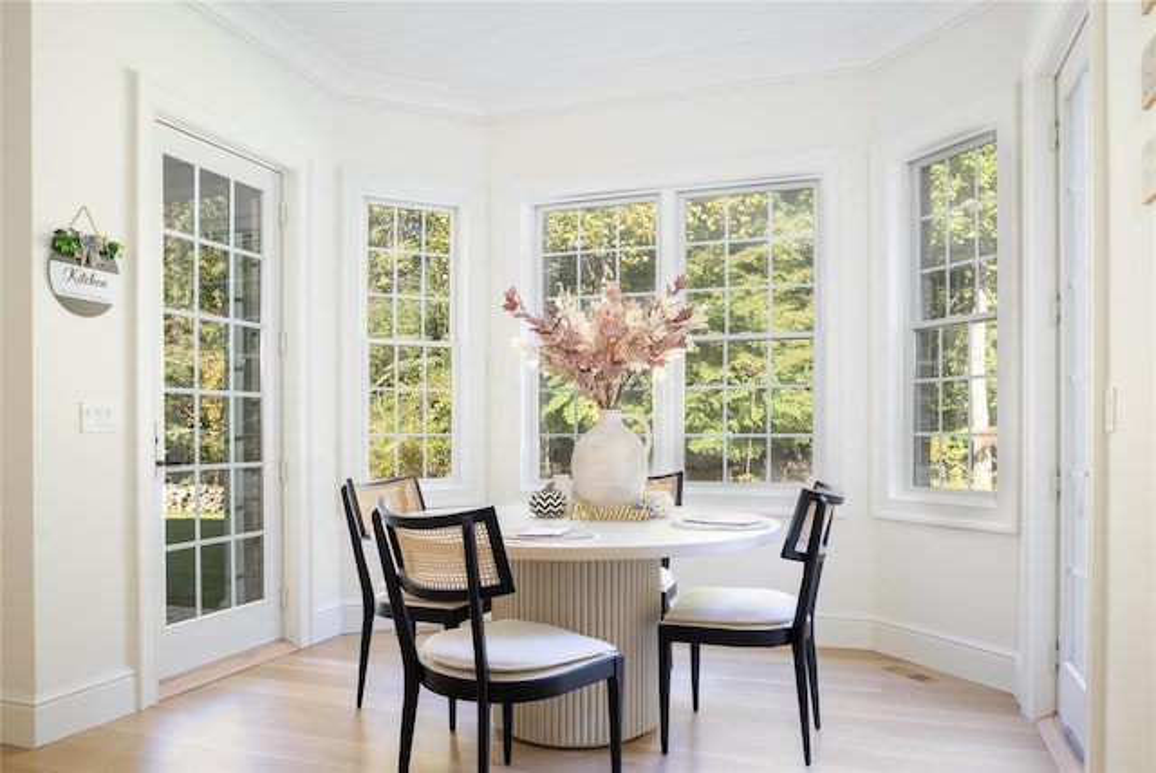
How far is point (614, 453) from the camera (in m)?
3.314
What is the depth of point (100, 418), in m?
3.333
